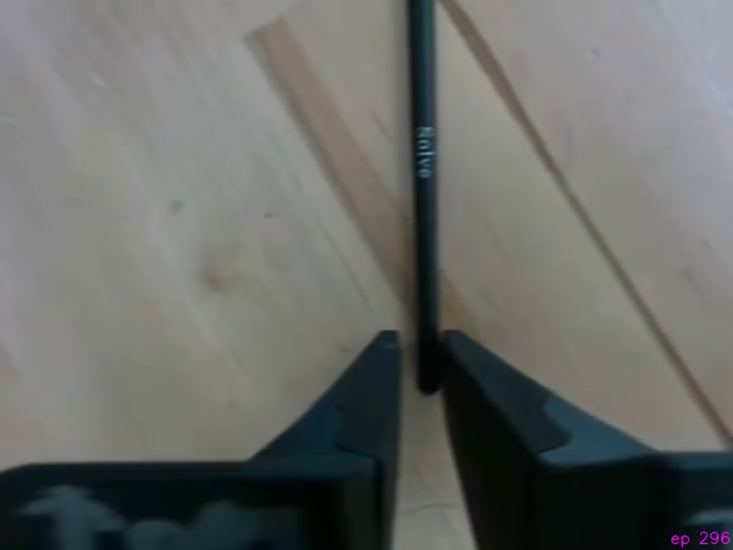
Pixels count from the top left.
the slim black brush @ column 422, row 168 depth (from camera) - 11.1 cm
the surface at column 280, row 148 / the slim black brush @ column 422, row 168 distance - 3.4 cm
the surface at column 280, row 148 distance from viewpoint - 11.7 cm
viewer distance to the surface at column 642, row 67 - 10.8 cm
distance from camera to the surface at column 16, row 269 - 12.3 cm
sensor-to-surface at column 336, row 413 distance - 6.9 cm
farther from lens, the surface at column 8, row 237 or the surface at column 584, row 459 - the surface at column 8, row 237
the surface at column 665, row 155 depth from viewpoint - 10.7 cm
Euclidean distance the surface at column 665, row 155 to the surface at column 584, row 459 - 8.0 cm
